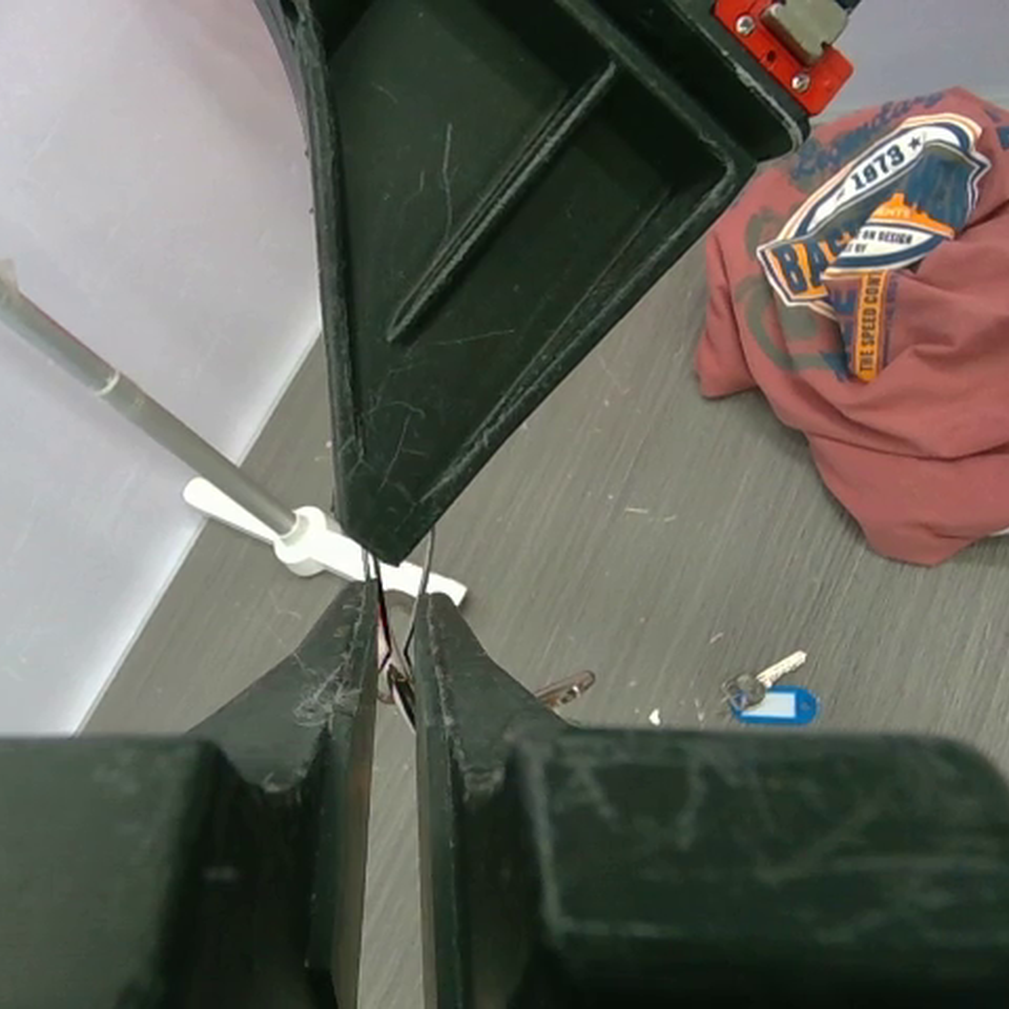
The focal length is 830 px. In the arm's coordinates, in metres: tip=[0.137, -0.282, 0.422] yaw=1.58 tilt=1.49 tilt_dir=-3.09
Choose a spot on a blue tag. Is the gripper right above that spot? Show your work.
Blue tag: at (789, 705)
Going straight down, the gripper lands at: (787, 909)
Offset right in the image ≈ 0.028 m
Offset up in the image ≈ 0.108 m
Image right, in the arm's axes = (cos(yaw), sin(yaw)) = (cos(1.58), sin(1.58)) = (-0.009, 1.000)
Image up, in the arm's axes = (-sin(yaw), cos(yaw)) = (-1.000, -0.009)
Move = offset right · image right + offset up · image up = 0.028 · (-0.009, 1.000) + 0.108 · (-1.000, -0.009) = (-0.108, 0.027) m
New position = tip + move = (0.137, -0.282) + (-0.108, 0.027) = (0.029, -0.255) m
Length of the move = √((-0.108)² + 0.027²) = 0.111 m
Lined up (within 0.02 m)? 0.111 ≥ 0.02, so no
